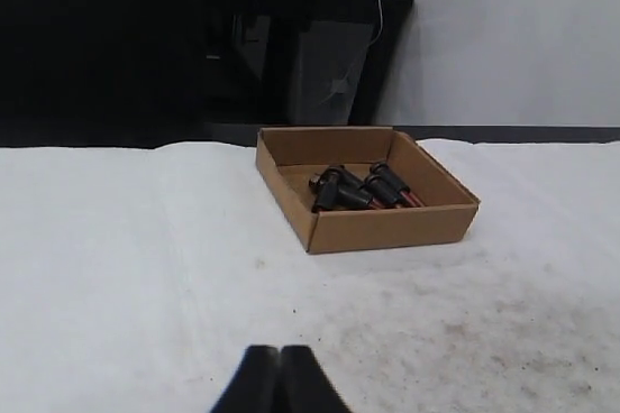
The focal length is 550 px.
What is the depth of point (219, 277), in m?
0.404
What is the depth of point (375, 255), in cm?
46.1
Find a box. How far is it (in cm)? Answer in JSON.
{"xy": [292, 154], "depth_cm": 55.9}
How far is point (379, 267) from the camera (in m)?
0.447
